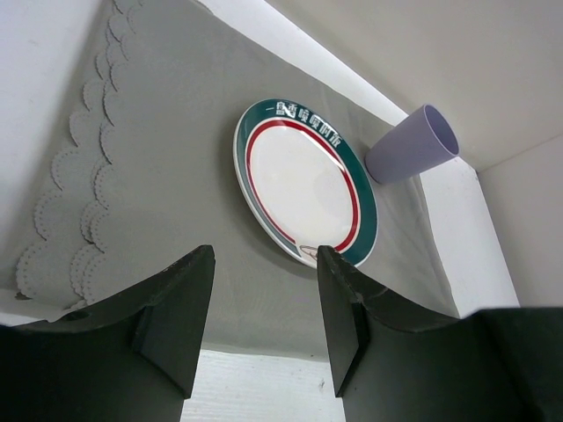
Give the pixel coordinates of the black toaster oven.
Can't see any black toaster oven.
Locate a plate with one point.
column 303, row 180
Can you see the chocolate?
Nope.
